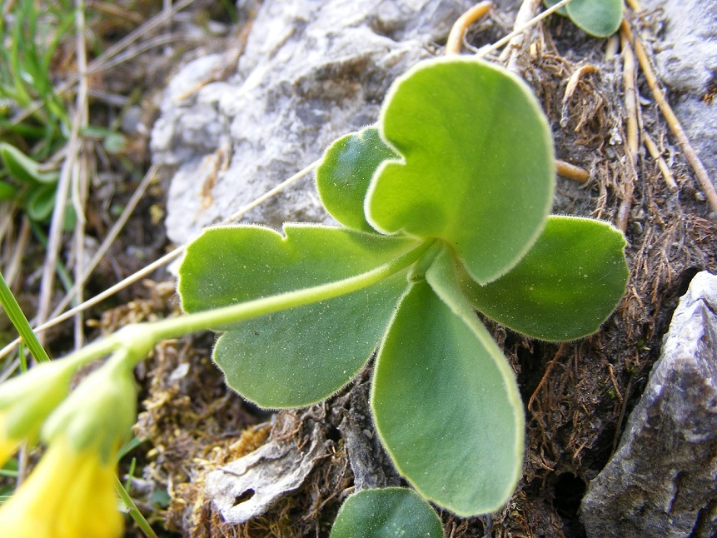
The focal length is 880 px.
Q: Judging by the image, how wide do you think the green leaf near [449, 401] is? [mm]
A: approx. 23 millimeters
Q: Judging by the image, how wide do you think the leaf rosette is? [mm]
A: approx. 65 millimeters
Q: How long is the green leaf near [449, 401], measured along its longest visible side? [mm]
A: approx. 39 millimeters
